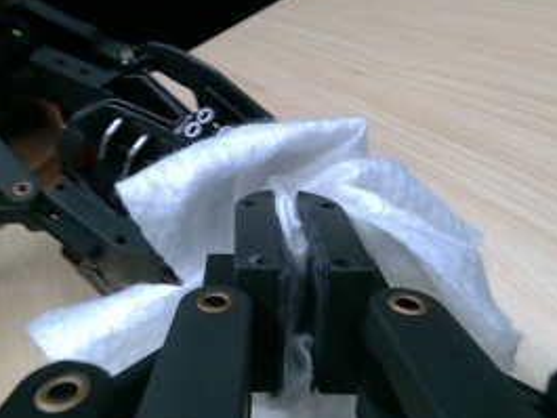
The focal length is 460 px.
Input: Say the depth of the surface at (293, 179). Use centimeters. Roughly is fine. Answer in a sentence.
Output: Looking through the camera, the surface at (293, 179) is about 13 cm away.
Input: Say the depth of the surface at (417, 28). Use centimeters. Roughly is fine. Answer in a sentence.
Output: Looking through the camera, the surface at (417, 28) is about 38 cm away.
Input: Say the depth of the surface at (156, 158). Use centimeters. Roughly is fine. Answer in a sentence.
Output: Looking through the camera, the surface at (156, 158) is about 16 cm away.
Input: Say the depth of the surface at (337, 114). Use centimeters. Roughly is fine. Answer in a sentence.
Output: Looking through the camera, the surface at (337, 114) is about 32 cm away.
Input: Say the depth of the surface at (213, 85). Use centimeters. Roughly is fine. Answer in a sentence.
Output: Looking through the camera, the surface at (213, 85) is about 17 cm away.
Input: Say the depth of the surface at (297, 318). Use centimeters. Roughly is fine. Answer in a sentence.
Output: Looking through the camera, the surface at (297, 318) is about 9 cm away.
